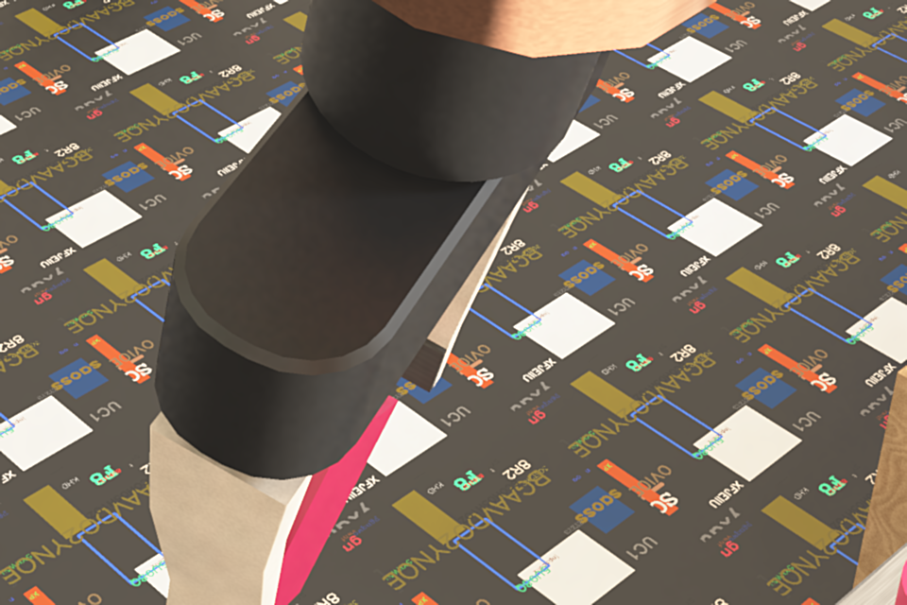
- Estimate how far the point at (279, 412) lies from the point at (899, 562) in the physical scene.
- 451 mm
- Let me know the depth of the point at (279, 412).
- 327 mm
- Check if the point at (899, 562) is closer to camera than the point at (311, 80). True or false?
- false
